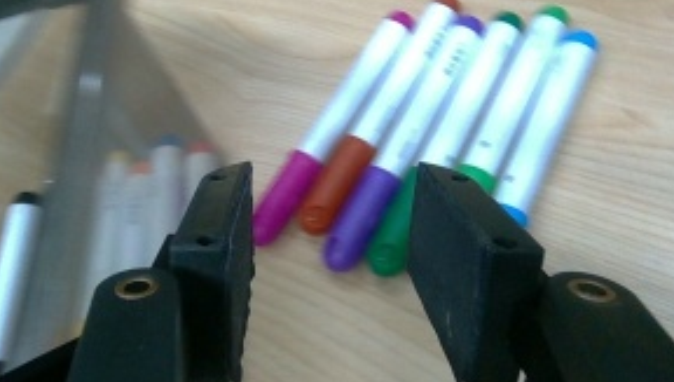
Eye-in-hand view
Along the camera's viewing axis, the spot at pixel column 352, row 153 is 9 inches out.
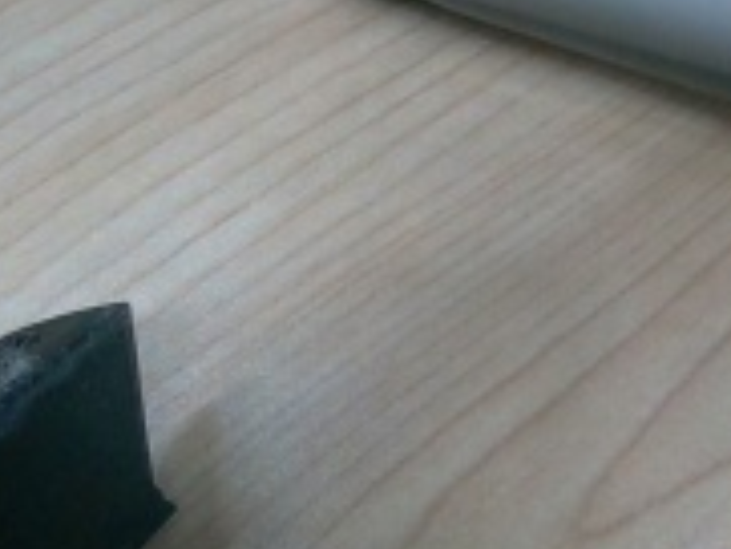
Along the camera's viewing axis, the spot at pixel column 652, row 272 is 4 inches out.
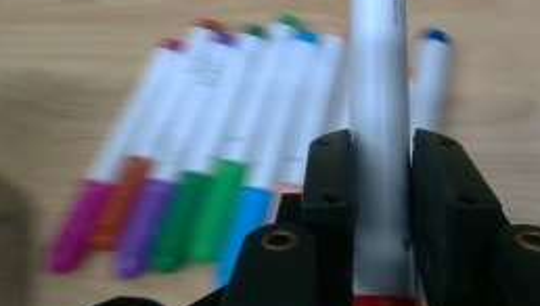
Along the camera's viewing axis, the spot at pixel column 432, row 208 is 3 inches out.
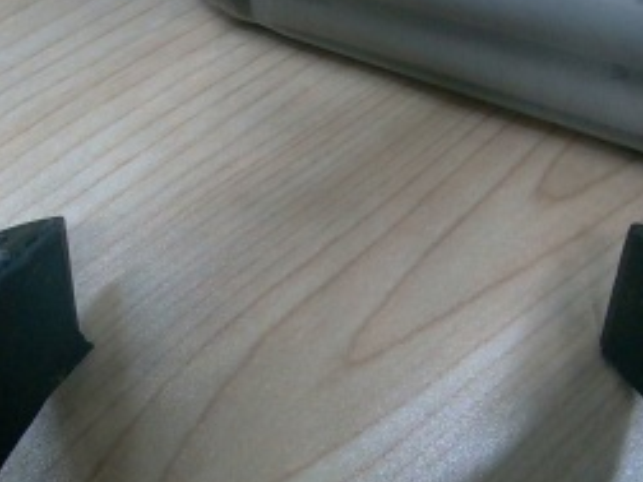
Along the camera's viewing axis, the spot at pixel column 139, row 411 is 4 inches out.
